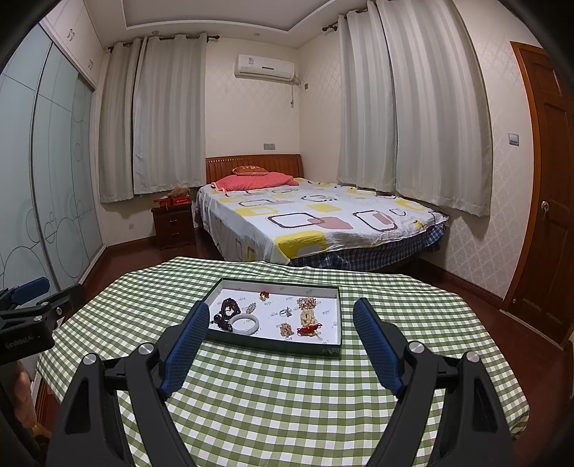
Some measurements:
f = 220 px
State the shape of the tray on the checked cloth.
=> Rectangular
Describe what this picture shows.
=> A robot gripper is poised in front of a green and white checked cloth with a tray of small items on it, in a bedroom with a bed, curtains and a wall-mounted air conditioner.
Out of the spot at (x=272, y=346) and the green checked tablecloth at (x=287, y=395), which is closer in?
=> The green checked tablecloth
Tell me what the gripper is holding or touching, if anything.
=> The gripper does not appear to be holding anything.
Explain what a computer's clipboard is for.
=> It temporarily stores copied or cut content so that it can be pasted elsewhere.
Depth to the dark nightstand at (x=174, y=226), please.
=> 223.9cm
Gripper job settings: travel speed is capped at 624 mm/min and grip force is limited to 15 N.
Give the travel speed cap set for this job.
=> 624 mm/min
